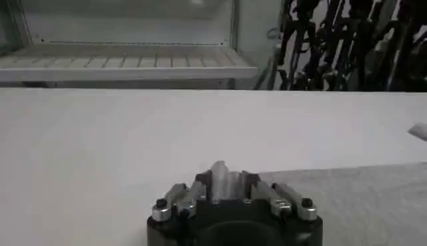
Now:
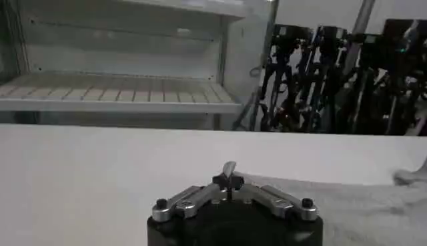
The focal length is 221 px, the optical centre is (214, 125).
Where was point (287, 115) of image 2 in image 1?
[309, 79]
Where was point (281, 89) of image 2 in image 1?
[303, 48]
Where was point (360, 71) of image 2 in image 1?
[398, 25]
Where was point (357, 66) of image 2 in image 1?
[395, 19]
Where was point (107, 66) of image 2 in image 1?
[111, 34]
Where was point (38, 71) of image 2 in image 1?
[41, 43]
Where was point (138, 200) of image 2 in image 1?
[130, 164]
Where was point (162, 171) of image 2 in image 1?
[162, 131]
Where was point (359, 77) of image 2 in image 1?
[397, 32]
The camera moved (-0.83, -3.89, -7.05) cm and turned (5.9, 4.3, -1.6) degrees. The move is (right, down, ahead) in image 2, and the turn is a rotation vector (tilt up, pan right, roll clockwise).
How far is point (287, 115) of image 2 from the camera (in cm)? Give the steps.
In image 1: (309, 79)
Lens distortion: small
With the camera's turn undone = (309, 79) rotated by (-5.9, -4.3, 1.6) degrees = (290, 106)
Shift in y = 106 − 115 = -9 px, too small to triangulate
Estimated depth ≈ 103.3 cm
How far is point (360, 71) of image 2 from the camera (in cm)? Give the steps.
In image 1: (398, 25)
Lens distortion: small
With the camera's turn undone = (398, 25) rotated by (-5.9, -4.3, 1.6) degrees = (368, 60)
Shift in y = 60 − 71 = -11 px
Pixels from centre = 60 − 125 = -65 px
Depth = (focal length × move down − pixels from centre × move ahead) ÷ shift = (221 × (-3.89) − (-65) × (-7.05)) ÷ (-11) = (-859.69 − 458.25) ÷ (-11) = -1317.94 ÷ (-11) = 119.8 cm
